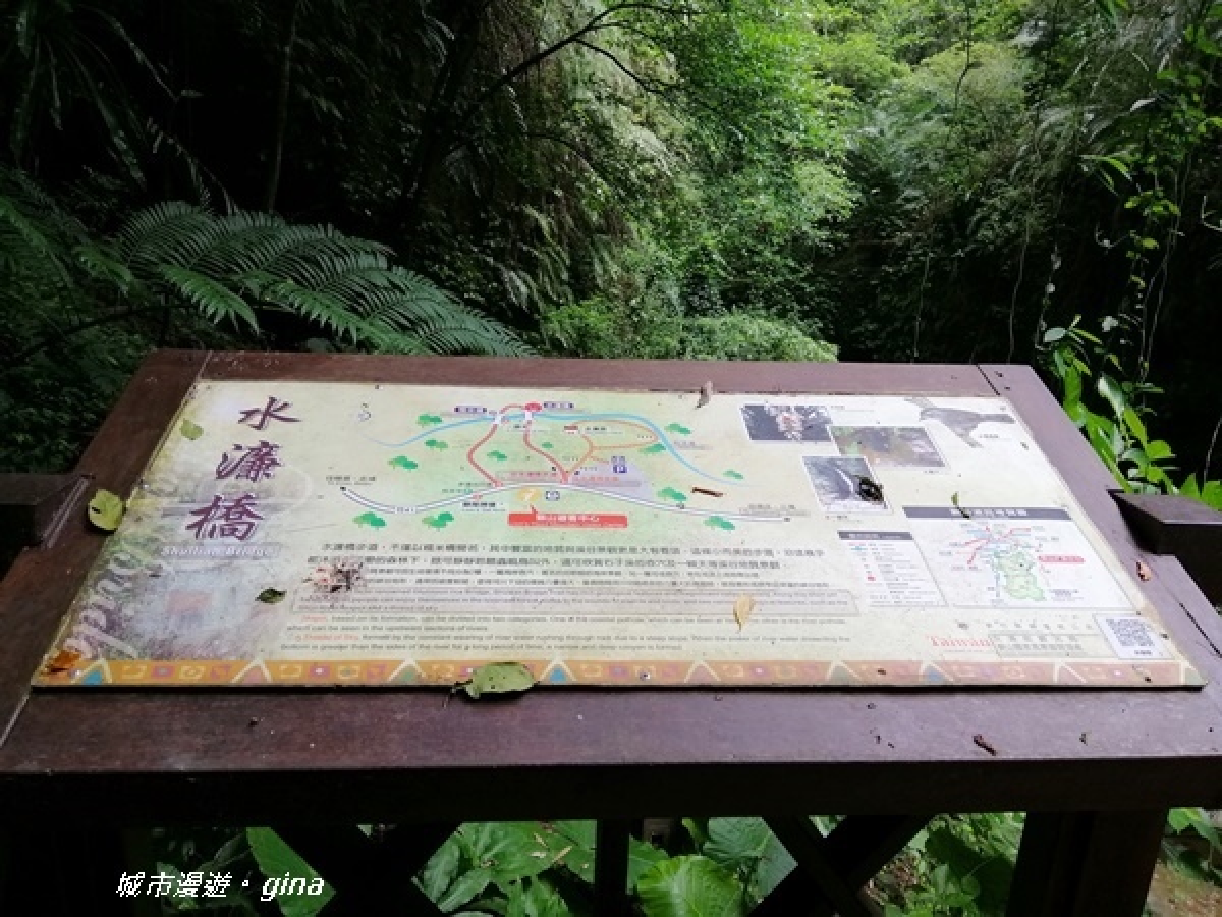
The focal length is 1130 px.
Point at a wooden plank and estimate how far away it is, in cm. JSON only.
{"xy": [605, 371], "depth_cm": 124.7}
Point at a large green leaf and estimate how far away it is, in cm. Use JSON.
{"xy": [750, 852], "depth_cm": 144.9}
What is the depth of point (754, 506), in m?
1.068
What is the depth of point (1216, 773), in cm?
89.7
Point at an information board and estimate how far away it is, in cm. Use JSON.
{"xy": [607, 545], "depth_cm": 101.2}
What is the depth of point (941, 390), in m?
1.245
